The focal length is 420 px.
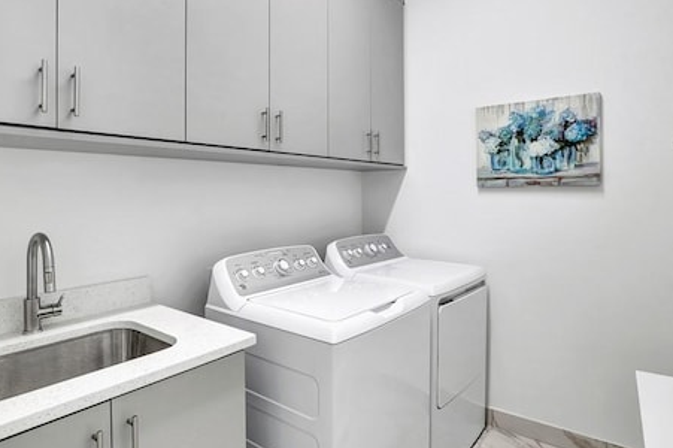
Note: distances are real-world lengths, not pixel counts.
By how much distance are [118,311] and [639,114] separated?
2.39 metres

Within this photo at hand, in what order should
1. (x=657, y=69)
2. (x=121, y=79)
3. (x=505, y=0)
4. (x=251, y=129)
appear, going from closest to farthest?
(x=121, y=79) → (x=251, y=129) → (x=657, y=69) → (x=505, y=0)

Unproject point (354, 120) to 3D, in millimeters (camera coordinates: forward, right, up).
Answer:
(2158, 91, 547)

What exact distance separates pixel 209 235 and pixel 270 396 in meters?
0.77

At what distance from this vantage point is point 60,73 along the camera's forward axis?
1072mm

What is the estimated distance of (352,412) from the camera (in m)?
1.41

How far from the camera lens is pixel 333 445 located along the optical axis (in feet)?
4.44

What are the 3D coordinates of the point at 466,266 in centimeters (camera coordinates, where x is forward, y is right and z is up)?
(232, 70, -22)

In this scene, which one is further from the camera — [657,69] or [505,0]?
[505,0]

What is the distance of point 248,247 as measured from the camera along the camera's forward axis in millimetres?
2103

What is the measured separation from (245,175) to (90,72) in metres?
0.99

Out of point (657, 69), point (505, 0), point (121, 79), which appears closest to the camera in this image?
point (121, 79)

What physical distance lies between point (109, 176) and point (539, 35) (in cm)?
217

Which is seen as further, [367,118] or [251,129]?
[367,118]

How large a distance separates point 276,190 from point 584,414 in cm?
193

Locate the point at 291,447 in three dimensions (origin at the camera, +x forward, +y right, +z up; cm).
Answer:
(147, -15, -75)

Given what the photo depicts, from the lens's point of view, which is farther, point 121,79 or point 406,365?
point 406,365

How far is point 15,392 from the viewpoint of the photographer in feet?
4.08

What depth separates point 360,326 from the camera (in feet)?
4.65

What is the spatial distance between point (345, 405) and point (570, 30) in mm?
2046

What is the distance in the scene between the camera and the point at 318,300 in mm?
1616

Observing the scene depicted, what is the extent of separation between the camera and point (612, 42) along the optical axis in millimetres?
1976

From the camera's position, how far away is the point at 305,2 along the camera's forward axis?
1800 millimetres
